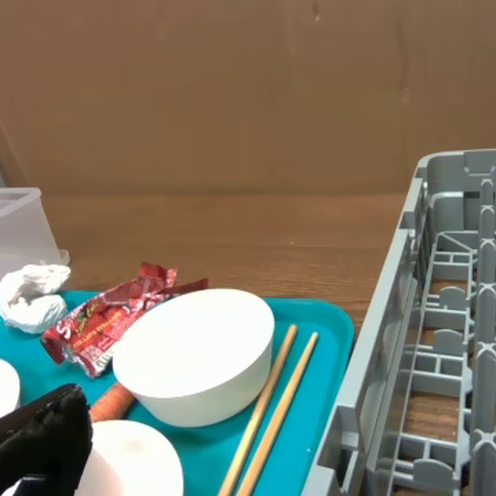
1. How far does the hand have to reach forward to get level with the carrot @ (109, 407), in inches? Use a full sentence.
For the fingertips to be even with the carrot @ (109, 407), the arm must advance 6.7in.
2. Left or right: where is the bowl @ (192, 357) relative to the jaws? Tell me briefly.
Measured against the claw, the bowl @ (192, 357) lies left.
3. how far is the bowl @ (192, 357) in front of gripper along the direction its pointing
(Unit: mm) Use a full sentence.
Along the tool axis, the bowl @ (192, 357) sits beyond the tool tip by 191mm.
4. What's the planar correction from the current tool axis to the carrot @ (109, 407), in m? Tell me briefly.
It's 0.139m to the left and 0.167m down.
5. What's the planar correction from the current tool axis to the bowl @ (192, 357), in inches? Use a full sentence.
It's 3.2in to the left and 5.4in down in the gripper's frame.
